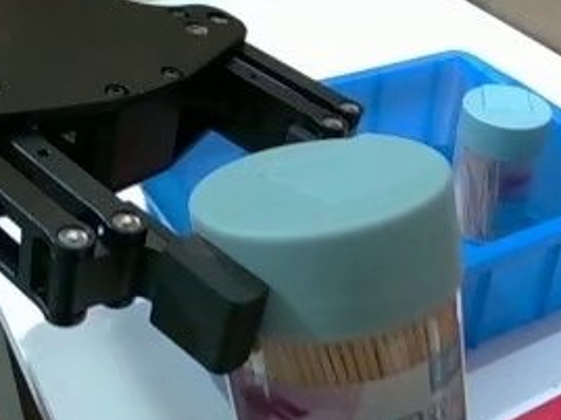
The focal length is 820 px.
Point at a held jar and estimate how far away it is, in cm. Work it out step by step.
Pixel: (349, 362)
Opposite edges: (232, 388), (461, 343)
Span in the image = sqrt((461 - 232)**2 + (388 - 343)**2) = 233 px
Real span ~ 4.3 cm
Distance = focal length * real span / span in the image = 820 * 4.3 / 233 = 15.1 cm
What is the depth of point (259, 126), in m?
0.20
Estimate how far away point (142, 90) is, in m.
0.17
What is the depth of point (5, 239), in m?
0.15
